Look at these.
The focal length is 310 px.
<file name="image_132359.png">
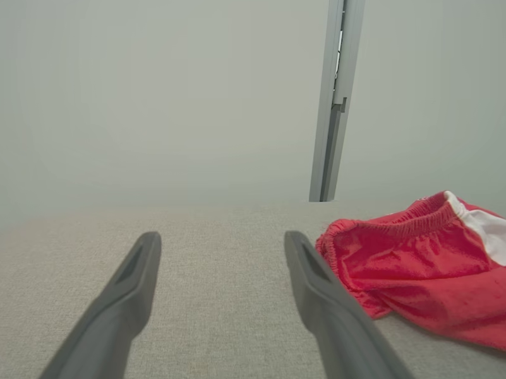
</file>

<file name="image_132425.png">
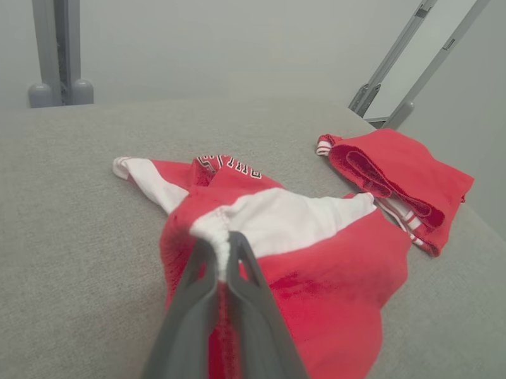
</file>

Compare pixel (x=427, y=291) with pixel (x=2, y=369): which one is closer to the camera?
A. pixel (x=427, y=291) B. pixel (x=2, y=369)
B

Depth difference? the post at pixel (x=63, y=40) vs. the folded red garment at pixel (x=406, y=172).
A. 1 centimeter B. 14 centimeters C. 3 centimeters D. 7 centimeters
B

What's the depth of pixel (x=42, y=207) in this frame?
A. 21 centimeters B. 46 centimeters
A

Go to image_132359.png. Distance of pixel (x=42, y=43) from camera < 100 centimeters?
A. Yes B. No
A

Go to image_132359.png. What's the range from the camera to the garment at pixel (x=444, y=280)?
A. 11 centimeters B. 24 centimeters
B

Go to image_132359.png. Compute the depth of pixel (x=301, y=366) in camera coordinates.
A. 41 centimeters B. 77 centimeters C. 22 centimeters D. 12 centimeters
C

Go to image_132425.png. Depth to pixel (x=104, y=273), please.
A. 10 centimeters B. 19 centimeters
B

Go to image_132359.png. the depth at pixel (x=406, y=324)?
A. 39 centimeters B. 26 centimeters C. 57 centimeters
B

